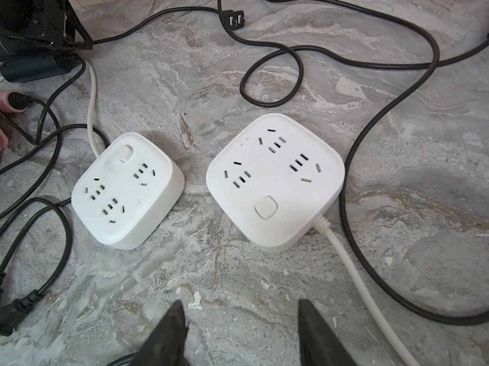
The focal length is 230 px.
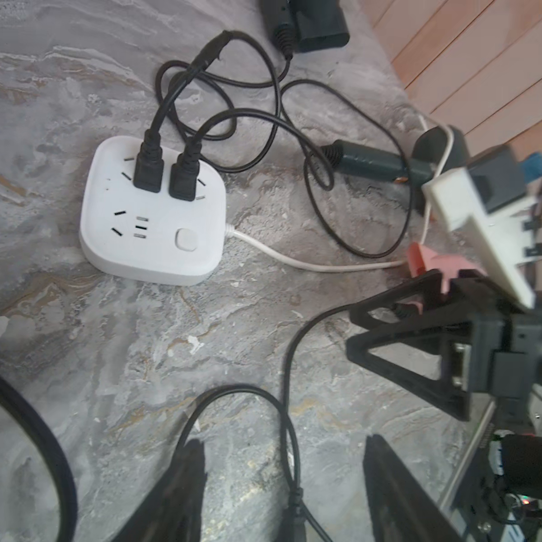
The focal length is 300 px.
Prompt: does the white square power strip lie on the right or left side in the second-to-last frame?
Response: Left

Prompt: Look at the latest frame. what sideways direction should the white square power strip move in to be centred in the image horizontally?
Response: Right

